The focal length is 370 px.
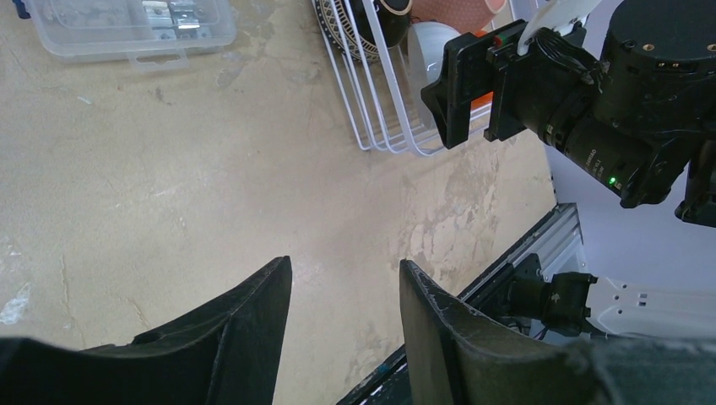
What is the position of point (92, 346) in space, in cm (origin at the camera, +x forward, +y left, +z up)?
(28.3, 21.3, -11.2)

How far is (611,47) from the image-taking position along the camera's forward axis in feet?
0.584

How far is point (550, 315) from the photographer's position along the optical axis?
0.526m

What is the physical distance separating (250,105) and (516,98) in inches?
9.70

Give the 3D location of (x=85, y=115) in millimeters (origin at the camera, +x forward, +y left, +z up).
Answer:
(283, 218, 70)

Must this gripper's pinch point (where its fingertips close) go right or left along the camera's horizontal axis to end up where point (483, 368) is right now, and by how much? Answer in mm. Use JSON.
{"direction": "right", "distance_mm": 24}

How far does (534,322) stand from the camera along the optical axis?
23.98 inches

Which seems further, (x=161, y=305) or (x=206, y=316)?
(x=161, y=305)

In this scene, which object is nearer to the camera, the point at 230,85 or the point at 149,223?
the point at 149,223

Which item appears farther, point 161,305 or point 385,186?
point 385,186

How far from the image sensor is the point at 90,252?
28.3 centimetres

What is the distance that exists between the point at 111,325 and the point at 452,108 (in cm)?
32.5

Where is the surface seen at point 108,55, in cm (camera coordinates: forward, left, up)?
(27.0, 19.1, 11.2)

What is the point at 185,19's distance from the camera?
315 millimetres

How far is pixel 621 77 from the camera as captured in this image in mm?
181

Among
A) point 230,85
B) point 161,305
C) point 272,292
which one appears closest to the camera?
point 272,292

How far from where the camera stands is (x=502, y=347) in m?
0.064

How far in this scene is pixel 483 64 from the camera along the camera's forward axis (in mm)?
265

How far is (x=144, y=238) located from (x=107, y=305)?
0.058 m

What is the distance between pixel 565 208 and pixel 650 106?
65.8 centimetres

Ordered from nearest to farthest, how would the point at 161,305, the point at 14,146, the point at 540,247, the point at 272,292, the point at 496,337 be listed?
the point at 496,337, the point at 272,292, the point at 14,146, the point at 161,305, the point at 540,247

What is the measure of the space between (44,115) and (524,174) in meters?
0.677

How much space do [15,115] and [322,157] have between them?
0.256m

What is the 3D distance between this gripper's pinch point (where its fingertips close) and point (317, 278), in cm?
26.7

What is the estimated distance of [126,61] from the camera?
300mm

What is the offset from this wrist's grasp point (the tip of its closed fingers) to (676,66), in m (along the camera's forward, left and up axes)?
(0.014, -0.148, 0.086)

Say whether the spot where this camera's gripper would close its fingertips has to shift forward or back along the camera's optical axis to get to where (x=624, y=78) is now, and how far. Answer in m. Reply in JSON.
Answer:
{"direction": "forward", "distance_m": 0.032}
